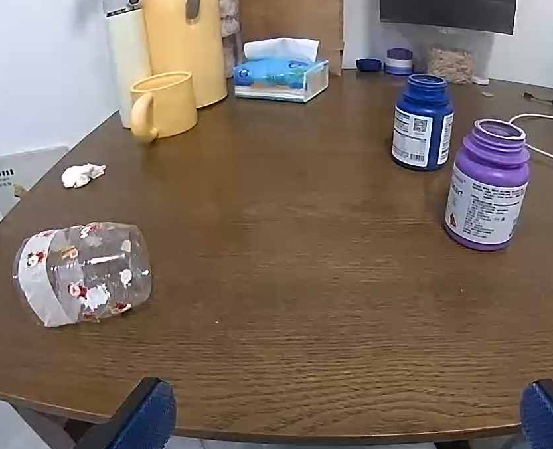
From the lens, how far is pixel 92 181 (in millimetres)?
511

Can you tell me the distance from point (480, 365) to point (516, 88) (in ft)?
2.403

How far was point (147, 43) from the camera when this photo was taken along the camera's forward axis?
0.587 m

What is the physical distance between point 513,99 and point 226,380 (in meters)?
0.729

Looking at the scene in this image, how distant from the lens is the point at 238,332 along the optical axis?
0.932 ft

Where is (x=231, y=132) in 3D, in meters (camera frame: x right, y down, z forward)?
(-0.068, -0.133, 0.583)

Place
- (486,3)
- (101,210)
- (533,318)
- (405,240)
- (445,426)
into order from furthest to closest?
(486,3), (101,210), (405,240), (533,318), (445,426)

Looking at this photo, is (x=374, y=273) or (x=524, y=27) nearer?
(x=374, y=273)

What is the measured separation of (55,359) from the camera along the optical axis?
27.6cm

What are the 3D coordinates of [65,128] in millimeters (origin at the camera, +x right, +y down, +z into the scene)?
(-617, -284, 1050)

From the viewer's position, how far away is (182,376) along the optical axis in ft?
0.844

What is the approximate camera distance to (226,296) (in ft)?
1.031

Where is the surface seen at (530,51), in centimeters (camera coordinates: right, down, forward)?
(53.9, -40.5, 72.4)

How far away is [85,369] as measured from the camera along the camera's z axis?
26.7cm

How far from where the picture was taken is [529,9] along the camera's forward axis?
26.38 inches

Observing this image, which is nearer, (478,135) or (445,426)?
(445,426)

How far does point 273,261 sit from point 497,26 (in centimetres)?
62.1

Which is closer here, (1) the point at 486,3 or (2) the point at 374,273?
(2) the point at 374,273

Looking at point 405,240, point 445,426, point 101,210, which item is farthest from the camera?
point 101,210

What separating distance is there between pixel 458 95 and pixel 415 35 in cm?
19.0

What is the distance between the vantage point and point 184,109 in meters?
0.585

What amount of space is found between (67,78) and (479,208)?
1.062 metres

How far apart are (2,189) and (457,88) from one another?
1410mm
